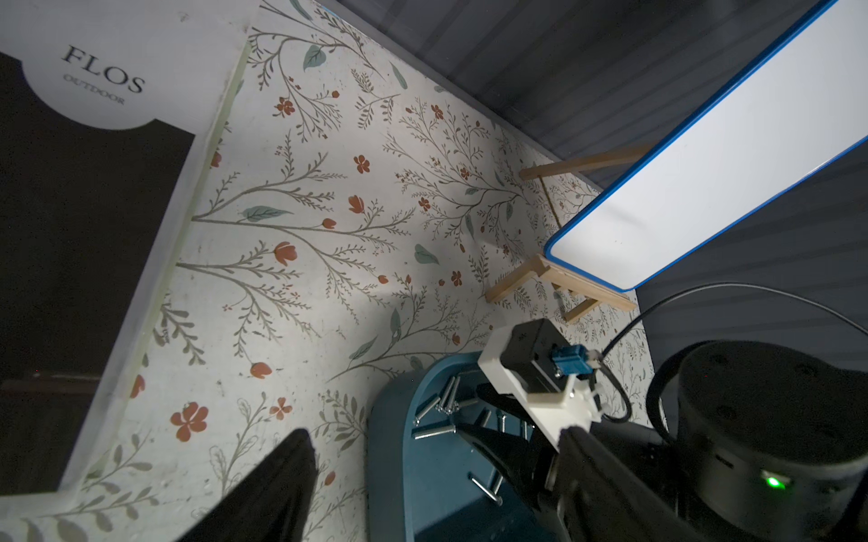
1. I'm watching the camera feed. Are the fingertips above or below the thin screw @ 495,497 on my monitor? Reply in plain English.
In the image, the fingertips are above the thin screw @ 495,497.
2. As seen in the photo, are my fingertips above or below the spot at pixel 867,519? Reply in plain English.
In the photo, the fingertips are above the spot at pixel 867,519.
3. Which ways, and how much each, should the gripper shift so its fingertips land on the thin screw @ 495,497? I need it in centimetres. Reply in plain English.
5.7 centimeters right, 20.7 centimeters down and 9.6 centimeters forward, relative to the hand.
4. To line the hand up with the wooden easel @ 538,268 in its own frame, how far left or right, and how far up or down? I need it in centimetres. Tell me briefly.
Move the gripper 9.8 centimeters right and 3.8 centimeters down.
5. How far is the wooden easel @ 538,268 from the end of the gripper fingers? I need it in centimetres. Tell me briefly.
21.9 centimeters from the fingertips.
